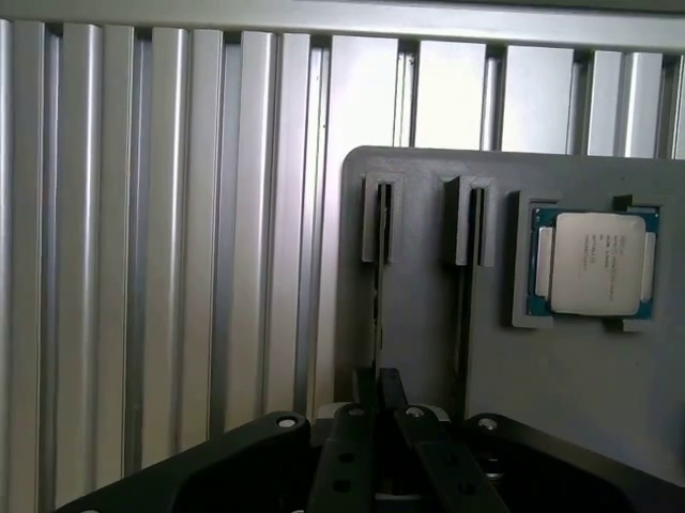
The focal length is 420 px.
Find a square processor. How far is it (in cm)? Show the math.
Location: (591, 257)
Edge pixels: (531, 261), (653, 265)
Apparent span = sqrt((653 - 531)**2 + (265 - 261)**2) = 122 px
Real span ~ 5.1 cm
Distance = focal length * real span / apparent span = 420 * 5.1 / 122 = 17.6 cm
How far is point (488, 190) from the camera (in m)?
0.16
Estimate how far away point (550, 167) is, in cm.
18.3
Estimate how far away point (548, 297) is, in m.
0.17
